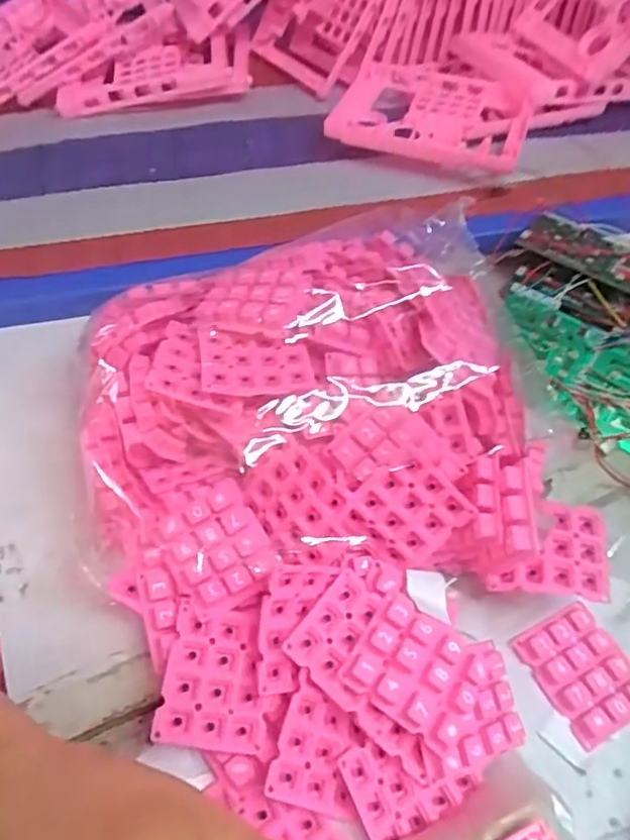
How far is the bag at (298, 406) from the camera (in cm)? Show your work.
Edges: (82, 453), (514, 380)
Actual span ≈ 24.4 cm
Span in the image = sqrt((514 - 82)^2 + (453 - 380)^2) = 438 px
Focal length ≈ 600 px
Depth = focal length * actual span / span in the image = 600 * 24.4 / 438 = 33.4 cm
